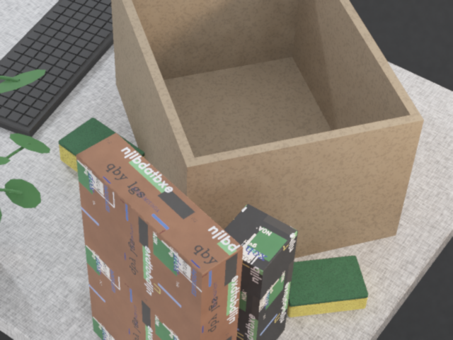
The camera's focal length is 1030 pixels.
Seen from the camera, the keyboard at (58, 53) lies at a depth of 1.63 m.
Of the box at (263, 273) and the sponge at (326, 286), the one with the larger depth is the sponge.
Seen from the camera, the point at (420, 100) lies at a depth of 1.61 m.
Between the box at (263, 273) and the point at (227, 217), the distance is 0.17 m.
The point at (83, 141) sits 1.47 m from the camera.
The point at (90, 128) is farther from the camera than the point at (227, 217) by 0.21 m.
